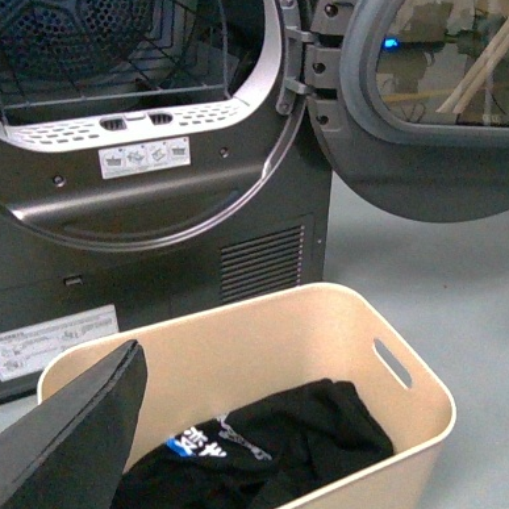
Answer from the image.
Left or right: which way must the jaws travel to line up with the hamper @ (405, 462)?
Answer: right
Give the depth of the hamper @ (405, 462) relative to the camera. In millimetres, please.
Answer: 438 mm
